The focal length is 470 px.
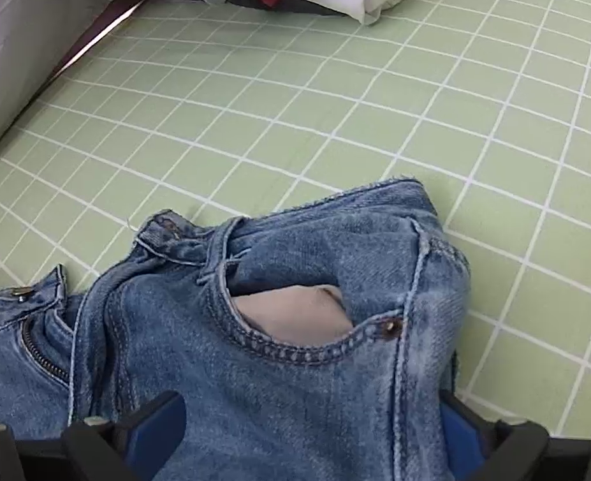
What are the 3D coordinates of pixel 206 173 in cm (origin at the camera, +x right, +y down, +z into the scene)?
(-5.8, -4.4, 30.6)

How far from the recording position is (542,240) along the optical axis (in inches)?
8.76

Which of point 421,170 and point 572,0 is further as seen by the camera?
point 572,0

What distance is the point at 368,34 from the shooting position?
35.6 centimetres

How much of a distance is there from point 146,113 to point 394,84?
0.195m

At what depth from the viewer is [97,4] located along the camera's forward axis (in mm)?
462

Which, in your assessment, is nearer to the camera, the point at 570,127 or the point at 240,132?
the point at 570,127

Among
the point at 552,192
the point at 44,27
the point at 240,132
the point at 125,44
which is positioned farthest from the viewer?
the point at 125,44

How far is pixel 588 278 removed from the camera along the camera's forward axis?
0.671ft

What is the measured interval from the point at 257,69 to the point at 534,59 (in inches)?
8.34

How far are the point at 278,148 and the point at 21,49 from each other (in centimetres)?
29.6

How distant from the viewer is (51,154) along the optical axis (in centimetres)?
37.7

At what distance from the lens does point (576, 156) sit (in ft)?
0.808

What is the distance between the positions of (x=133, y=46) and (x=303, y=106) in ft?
0.799

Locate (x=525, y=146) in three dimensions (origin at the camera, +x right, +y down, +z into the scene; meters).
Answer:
(0.136, -0.059, 0.258)

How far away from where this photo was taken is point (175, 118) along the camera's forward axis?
0.351 meters

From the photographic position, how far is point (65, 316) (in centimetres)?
25.5

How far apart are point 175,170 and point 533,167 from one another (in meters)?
0.227

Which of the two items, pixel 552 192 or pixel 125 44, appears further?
pixel 125 44

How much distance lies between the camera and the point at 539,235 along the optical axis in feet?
0.736

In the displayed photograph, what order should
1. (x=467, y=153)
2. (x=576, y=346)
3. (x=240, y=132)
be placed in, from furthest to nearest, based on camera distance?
(x=240, y=132) > (x=467, y=153) > (x=576, y=346)

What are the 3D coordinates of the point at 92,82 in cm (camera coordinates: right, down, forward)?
(-20.2, -16.1, 42.9)

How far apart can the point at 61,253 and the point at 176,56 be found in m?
0.213
